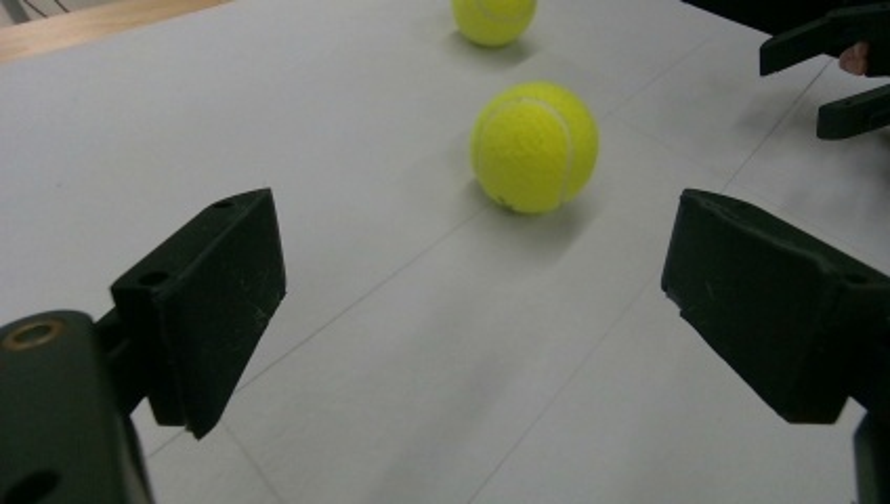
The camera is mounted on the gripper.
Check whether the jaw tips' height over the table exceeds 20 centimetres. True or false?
false
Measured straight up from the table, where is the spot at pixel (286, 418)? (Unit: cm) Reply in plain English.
Its height is 0 centimetres.
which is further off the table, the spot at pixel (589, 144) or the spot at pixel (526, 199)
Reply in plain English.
The spot at pixel (589, 144) is higher.
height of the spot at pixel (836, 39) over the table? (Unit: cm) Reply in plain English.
It's 6 centimetres up.
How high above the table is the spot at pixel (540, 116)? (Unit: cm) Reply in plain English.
Its height is 6 centimetres.
